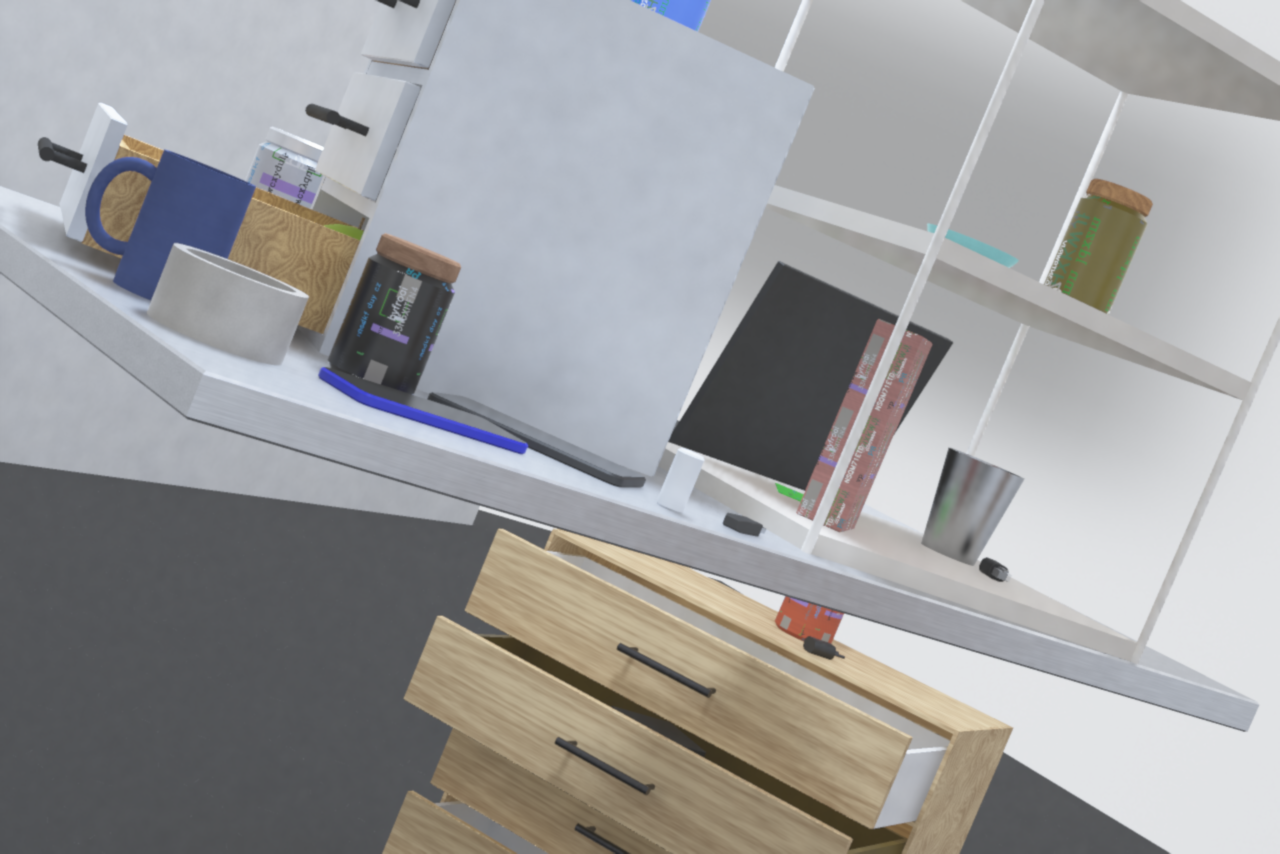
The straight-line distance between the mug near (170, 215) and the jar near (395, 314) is 0.17 meters.
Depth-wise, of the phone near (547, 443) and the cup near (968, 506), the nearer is the phone.
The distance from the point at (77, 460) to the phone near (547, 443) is 4.00 meters.
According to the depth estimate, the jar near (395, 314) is 1.37 meters from the camera.
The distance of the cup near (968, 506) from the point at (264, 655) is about 2.68 meters.
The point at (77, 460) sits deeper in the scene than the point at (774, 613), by 2.27 meters.
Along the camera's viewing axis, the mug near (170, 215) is 1.36 meters out.
